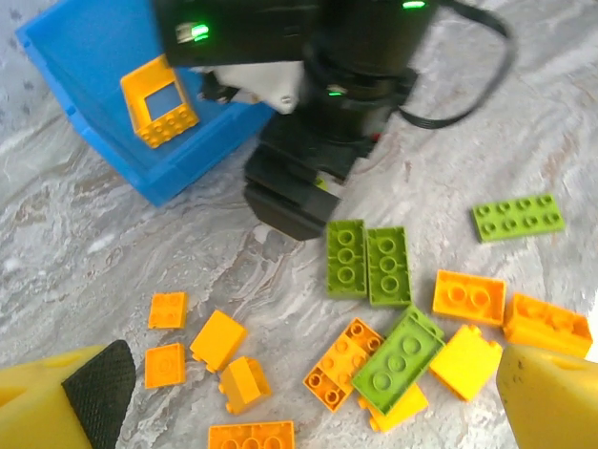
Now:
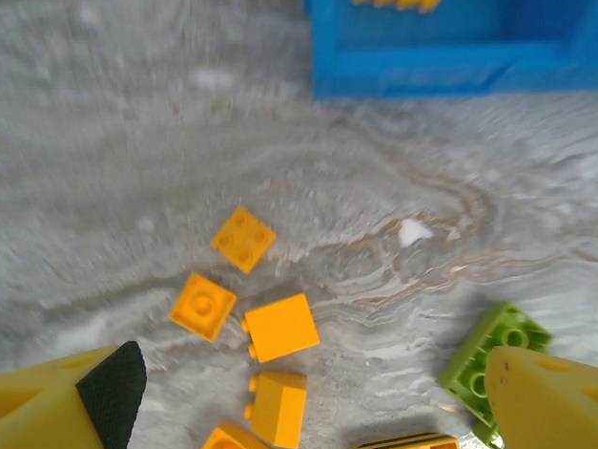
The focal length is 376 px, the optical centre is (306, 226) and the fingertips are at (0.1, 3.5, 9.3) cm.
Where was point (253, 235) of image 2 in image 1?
[169, 302]
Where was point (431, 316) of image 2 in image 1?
[304, 267]
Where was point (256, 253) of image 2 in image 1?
[178, 311]
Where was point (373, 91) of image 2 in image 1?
[184, 179]
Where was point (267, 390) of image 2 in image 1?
[226, 380]
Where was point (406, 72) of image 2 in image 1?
[186, 156]
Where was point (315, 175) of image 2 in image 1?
[189, 246]
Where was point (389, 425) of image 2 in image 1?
[325, 347]
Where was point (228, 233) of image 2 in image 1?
[154, 312]
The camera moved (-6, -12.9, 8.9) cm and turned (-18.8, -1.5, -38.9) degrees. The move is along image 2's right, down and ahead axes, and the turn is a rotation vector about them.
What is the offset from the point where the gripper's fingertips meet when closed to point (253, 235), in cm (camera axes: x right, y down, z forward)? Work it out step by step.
Match in image 1: (169, 302)
Lens distortion: small
Corrected for the turn = (169, 302) rotated by (18.8, 1.5, 38.9) degrees = (199, 85)
Disparity in y = 85 - 235 = -150 px
Pixels from centre = 85 - 226 = -141 px
Depth = (focal length * move down - pixels from centre * move ahead) / disparity = (376 * (-12.9) - (-141) * 8.9) / (-150) = (-4850.4 - (-1254.9)) / (-150) = -3595.5 / (-150) = 24.0 cm
Right of the camera = (x - centre x) * depth / focal length = (253 - 306) * 24.0 / 376 = -3.4 cm
Down from the camera = (y - centre y) * depth / focal length = (235 - 226) * 24.0 / 376 = 0.6 cm
Offset = (right, down, depth) - fingertips = (-3.4, 0.6, 24.0) - (0.1, 3.5, 9.3) = (-3.5, -2.9, 14.7) cm
Between the fingers? no
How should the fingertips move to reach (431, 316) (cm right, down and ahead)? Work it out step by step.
Match in image 1: (304, 267)
Lens distortion: small
Corrected for the turn = (304, 267) rotated by (18.8, 1.5, 38.9) degrees = (329, 144)
Disparity in y = 144 - 316 = -172 px
Pixels from centre = 144 - 226 = -82 px
Depth = (focal length * move down - pixels from centre * move ahead) / disparity = (376 * (-12.9) - (-82) * 8.9) / (-172) = (-4850.4 - (-729.8)) / (-172) = -4120.6 / (-172) = 24.0 cm
Right of the camera = (x - centre x) * depth / focal length = (431 - 306) * 24.0 / 376 = 8.0 cm
Down from the camera = (y - centre y) * depth / focal length = (316 - 226) * 24.0 / 376 = 5.7 cm
Offset = (right, down, depth) - fingertips = (8.0, 5.7, 24.0) - (0.1, 3.5, 9.3) = (7.9, 2.2, 14.7) cm
Between the fingers? no
